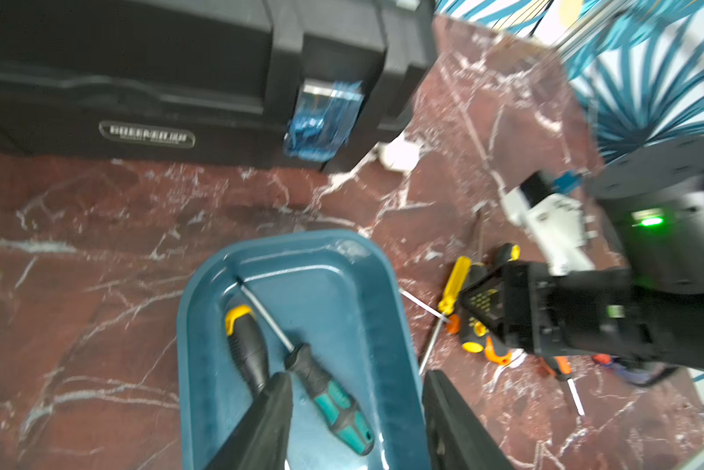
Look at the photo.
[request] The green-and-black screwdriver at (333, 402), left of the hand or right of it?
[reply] Left
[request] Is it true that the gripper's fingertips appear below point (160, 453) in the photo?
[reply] No
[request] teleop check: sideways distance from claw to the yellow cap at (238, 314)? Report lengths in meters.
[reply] Left by 0.095 meters
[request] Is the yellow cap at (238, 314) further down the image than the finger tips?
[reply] No
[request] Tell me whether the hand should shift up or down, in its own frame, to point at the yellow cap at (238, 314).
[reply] Down
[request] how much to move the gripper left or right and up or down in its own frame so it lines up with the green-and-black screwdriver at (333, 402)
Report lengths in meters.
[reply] Left by 0.019 meters, down by 0.143 meters
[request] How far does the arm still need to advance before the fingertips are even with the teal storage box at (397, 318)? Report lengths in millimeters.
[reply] 123 millimeters
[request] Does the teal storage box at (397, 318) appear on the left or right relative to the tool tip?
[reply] Right
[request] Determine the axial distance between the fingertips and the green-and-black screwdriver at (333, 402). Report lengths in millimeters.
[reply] 85 millimeters
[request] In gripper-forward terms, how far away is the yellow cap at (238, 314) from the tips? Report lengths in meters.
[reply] 0.115 meters
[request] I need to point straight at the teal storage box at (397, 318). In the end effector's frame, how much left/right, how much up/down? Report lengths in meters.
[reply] Right by 0.035 meters, down by 0.097 meters
